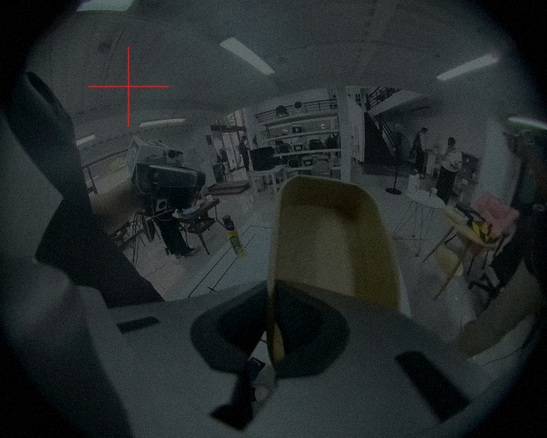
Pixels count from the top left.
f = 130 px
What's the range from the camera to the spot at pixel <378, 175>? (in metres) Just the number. 2.83
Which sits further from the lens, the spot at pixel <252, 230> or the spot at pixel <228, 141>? spot at pixel <228, 141>
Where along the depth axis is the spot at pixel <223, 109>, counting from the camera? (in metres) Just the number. 3.20
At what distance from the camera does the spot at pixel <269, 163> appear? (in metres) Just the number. 2.69
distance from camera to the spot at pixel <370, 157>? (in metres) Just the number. 4.21
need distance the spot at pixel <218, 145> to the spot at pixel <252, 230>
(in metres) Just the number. 6.35
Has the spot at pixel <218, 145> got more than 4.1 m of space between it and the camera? Yep
